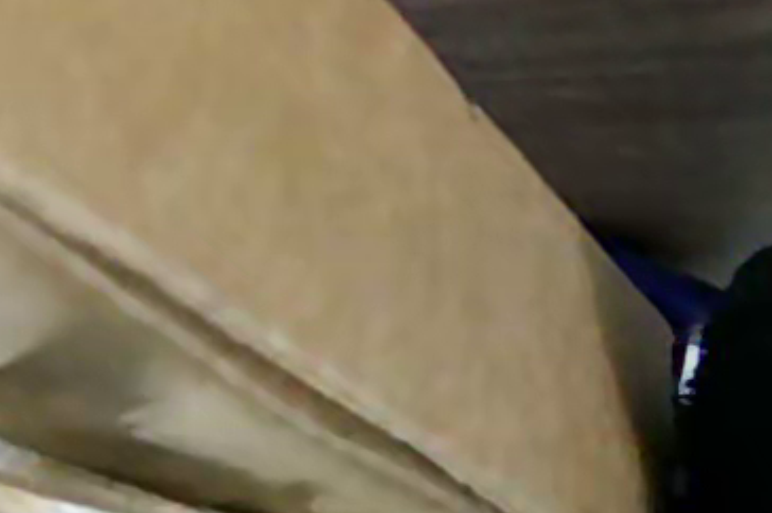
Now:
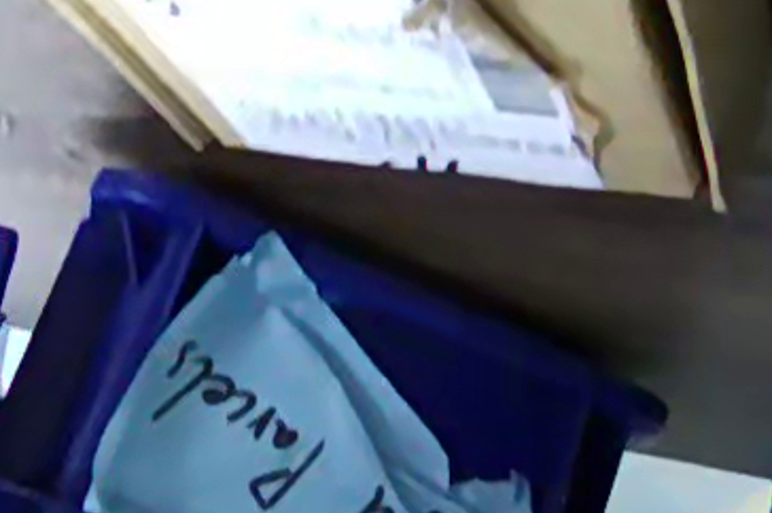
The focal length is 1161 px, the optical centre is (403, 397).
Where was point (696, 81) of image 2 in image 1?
moved
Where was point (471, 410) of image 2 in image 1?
hidden
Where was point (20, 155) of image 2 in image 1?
hidden
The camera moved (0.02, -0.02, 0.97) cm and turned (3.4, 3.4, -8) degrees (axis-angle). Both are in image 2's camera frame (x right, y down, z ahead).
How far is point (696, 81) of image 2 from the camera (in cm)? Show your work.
Same point in image 1: it moved, so can't triangulate
Depth ≈ 16.0 cm
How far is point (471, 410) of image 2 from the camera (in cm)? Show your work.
Same point in image 1: hidden, so can't triangulate
Depth ≈ 35.5 cm
